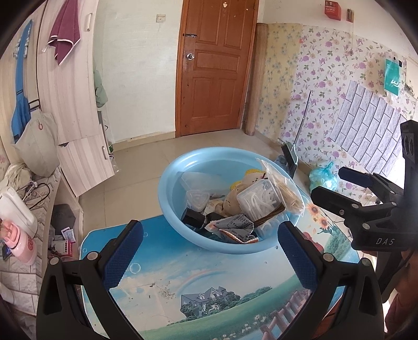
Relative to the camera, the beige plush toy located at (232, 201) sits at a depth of 24.4 centimetres.
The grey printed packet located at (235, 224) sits 20.0 centimetres from the camera.
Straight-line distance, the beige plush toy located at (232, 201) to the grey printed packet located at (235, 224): 5.0 centimetres.
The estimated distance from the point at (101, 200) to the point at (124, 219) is 26.3 centimetres.
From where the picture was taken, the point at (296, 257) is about 7.5 centimetres away.
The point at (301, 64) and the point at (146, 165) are 172.2 centimetres apart.
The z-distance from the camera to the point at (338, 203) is 10.4 centimetres.
